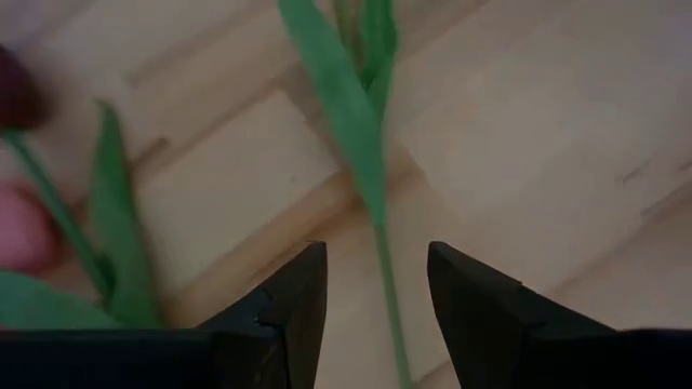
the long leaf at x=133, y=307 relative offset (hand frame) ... Left: 9.6 cm; down: 3.3 cm; forward: 1.8 cm
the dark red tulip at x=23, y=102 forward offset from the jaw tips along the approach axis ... 4.8 cm
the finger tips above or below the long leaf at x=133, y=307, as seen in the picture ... Above
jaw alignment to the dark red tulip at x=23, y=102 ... Left: 14.2 cm; up: 4.4 cm
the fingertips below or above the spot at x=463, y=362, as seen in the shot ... Above
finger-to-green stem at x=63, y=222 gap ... 13.0 cm
